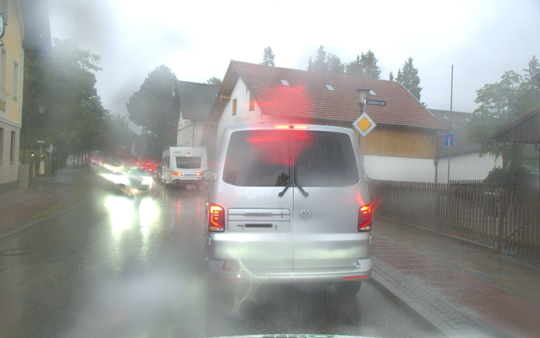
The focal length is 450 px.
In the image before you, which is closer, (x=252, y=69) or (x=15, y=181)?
(x=15, y=181)

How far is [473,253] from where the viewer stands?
25.2 ft

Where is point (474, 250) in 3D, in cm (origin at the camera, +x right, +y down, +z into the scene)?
(353, 141, 799)

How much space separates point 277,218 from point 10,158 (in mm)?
19360

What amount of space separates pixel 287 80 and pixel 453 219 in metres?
27.7

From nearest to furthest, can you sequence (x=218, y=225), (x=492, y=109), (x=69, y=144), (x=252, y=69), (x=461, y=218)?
(x=218, y=225) → (x=461, y=218) → (x=492, y=109) → (x=252, y=69) → (x=69, y=144)

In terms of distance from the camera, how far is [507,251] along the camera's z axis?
785cm

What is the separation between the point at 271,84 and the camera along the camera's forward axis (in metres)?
34.4

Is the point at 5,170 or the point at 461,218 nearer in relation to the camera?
the point at 461,218

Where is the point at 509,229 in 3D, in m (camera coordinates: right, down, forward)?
(3.94, 1.01, 7.60)

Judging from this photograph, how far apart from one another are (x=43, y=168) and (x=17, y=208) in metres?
26.0

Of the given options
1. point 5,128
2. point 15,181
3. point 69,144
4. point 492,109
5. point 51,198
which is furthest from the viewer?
point 69,144

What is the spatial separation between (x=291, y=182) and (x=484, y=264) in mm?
3890

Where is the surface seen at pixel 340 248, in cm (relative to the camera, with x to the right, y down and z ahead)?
(68, 81, 470)

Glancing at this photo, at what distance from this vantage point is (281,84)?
3474cm

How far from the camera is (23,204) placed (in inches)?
609

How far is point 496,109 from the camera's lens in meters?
26.9

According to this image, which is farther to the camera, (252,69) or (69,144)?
(69,144)

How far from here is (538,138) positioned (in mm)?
20162

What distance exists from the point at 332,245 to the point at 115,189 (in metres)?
20.4

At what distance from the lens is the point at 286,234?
4650 millimetres

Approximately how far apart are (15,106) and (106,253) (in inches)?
629

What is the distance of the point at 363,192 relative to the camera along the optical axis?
4829mm
